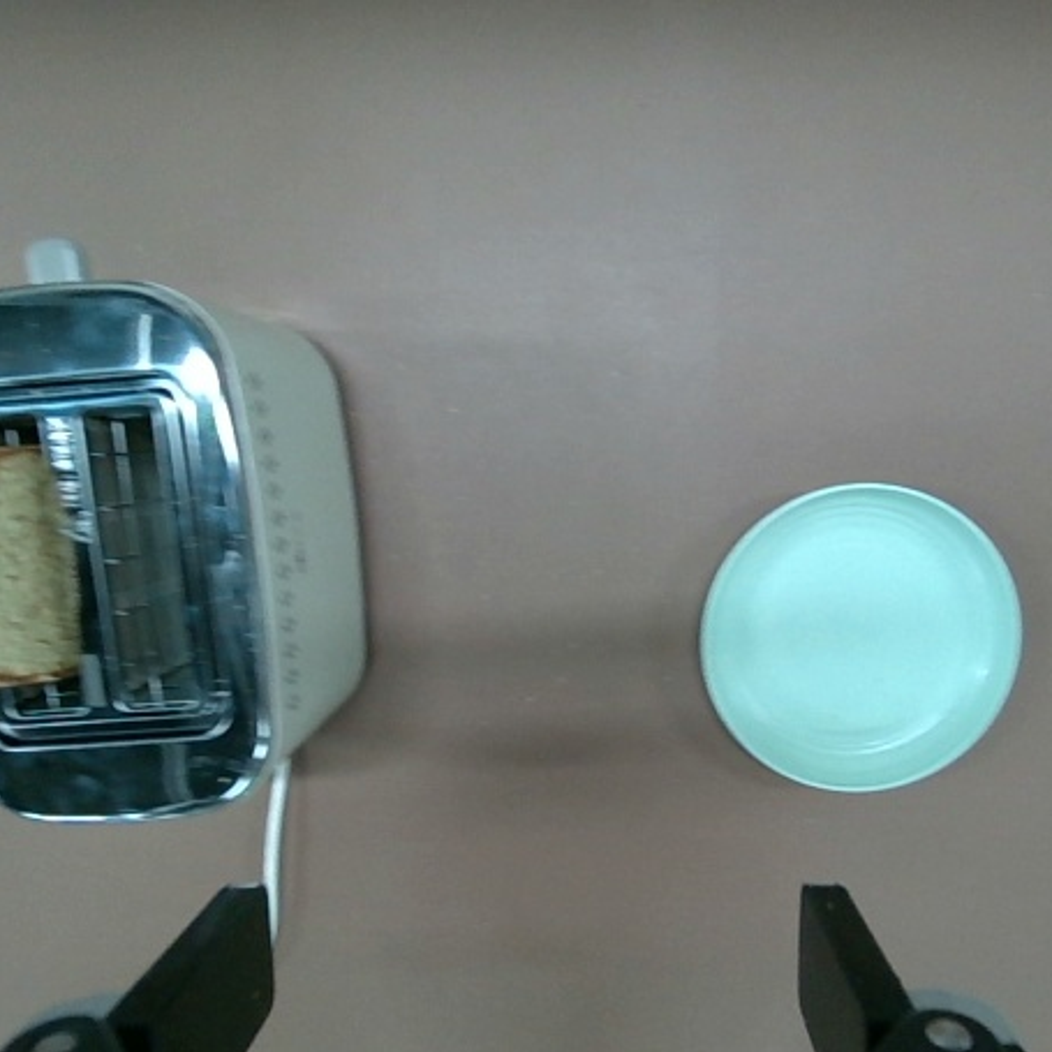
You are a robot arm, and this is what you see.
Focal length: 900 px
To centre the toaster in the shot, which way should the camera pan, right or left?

left

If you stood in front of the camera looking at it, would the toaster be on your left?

no

